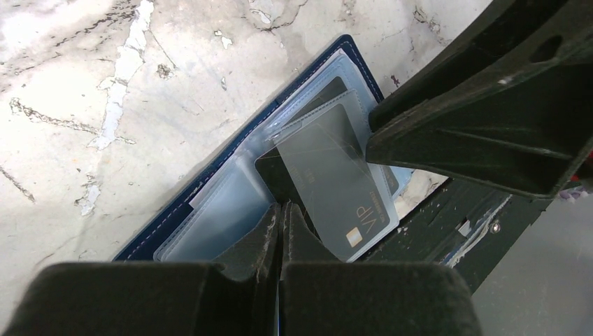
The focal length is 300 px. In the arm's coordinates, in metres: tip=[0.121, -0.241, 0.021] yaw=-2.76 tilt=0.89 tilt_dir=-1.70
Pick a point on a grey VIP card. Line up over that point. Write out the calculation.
Grey VIP card: at (336, 182)
Spot straight below the gripper: (273, 204)
Gap right in the image ~ 0.033 m
Gap up in the image ~ 0.012 m
Image right, in the arm's axes = (cos(yaw), sin(yaw)) = (cos(-2.76), sin(-2.76)) = (-0.928, -0.372)
Image up, in the arm's axes = (-sin(yaw), cos(yaw)) = (0.372, -0.928)
Move = gap right * image right + gap up * image up = 0.033 * (-0.928, -0.372) + 0.012 * (0.372, -0.928) = (-0.026, -0.023) m
Target = tip + move = (0.121, -0.241) + (-0.026, -0.023) = (0.095, -0.264) m
Distance to move = sqrt((-0.026)**2 + (-0.023)**2) = 0.035 m
Already lined up (within 0.02 m)? 0.035 >= 0.02, so no
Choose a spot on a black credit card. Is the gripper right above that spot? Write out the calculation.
Black credit card: at (276, 176)
Spot straight below the gripper: (273, 204)
Gap right in the image ~ -0.004 m
Gap up in the image ~ 0.018 m
Image right, in the arm's axes = (cos(yaw), sin(yaw)) = (cos(-2.76), sin(-2.76)) = (-0.928, -0.372)
Image up, in the arm's axes = (-sin(yaw), cos(yaw)) = (0.372, -0.928)
Move = gap right * image right + gap up * image up = -0.004 * (-0.928, -0.372) + 0.018 * (0.372, -0.928) = (0.010, -0.015) m
Target = tip + move = (0.121, -0.241) + (0.010, -0.015) = (0.131, -0.256) m
Distance to move = sqrt(0.010**2 + (-0.015)**2) = 0.018 m
Lined up (within 0.02 m)? 0.018 < 0.02, so yes
